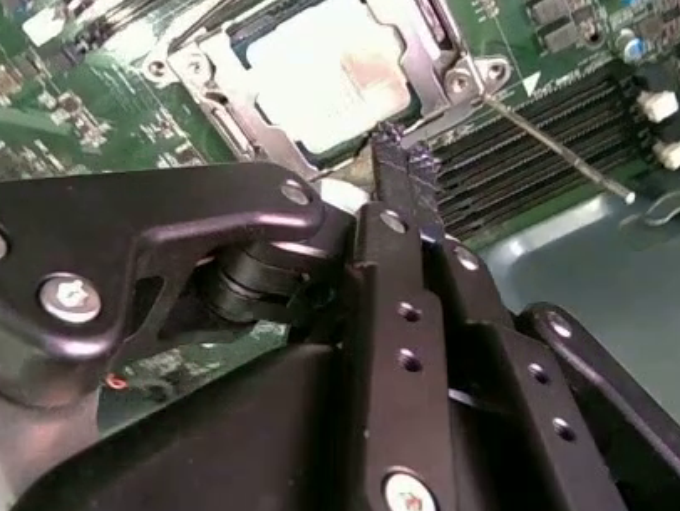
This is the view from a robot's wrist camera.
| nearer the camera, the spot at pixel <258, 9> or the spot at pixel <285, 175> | The spot at pixel <285, 175> |
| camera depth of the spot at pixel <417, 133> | 22 centimetres |
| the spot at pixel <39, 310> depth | 7 centimetres |
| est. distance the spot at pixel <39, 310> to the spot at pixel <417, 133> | 17 centimetres |
